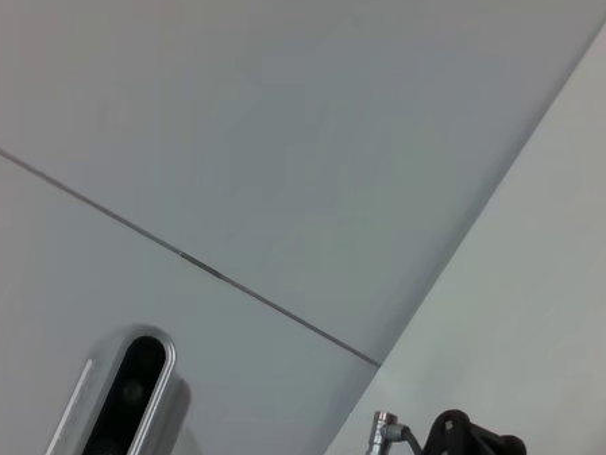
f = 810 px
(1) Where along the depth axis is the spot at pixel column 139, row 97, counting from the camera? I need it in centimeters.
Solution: 64.5 cm
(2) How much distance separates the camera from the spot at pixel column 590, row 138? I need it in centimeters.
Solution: 64.7 cm
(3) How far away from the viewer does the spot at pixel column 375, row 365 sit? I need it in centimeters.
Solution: 74.8 cm
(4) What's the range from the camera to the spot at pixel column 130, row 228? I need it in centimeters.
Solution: 66.4 cm
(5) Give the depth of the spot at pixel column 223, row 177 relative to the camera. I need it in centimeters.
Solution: 67.5 cm
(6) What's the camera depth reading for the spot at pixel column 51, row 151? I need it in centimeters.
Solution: 63.6 cm
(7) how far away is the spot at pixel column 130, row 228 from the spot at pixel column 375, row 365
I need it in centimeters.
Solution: 25.6 cm
